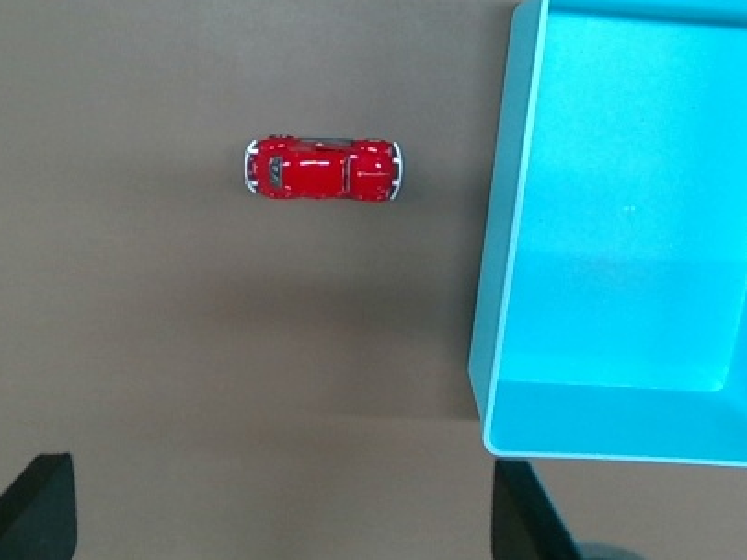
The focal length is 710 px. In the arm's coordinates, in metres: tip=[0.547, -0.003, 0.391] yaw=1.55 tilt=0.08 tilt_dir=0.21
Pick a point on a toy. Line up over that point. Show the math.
Toy: pixel (321, 166)
Going straight down, the gripper lands at: (308, 198)
Offset right in the picture ≈ 0.010 m
Offset up in the picture ≈ 0.030 m
Picture right, in the arm's axes = (cos(yaw), sin(yaw)) = (cos(1.55), sin(1.55)) = (0.021, 1.000)
Picture up, in the arm's axes = (-sin(yaw), cos(yaw)) = (-1.000, 0.021)
Move = offset right * picture right + offset up * picture up = 0.010 * (0.021, 1.000) + 0.030 * (-1.000, 0.021) = (-0.030, 0.011) m
New position = tip + move = (0.547, -0.003) + (-0.030, 0.011) = (0.517, 0.008) m
Distance to move = sqrt((-0.030)^2 + 0.011^2) = 0.032 m
Already lined up (within 0.02 m)? 0.032 >= 0.02, so no
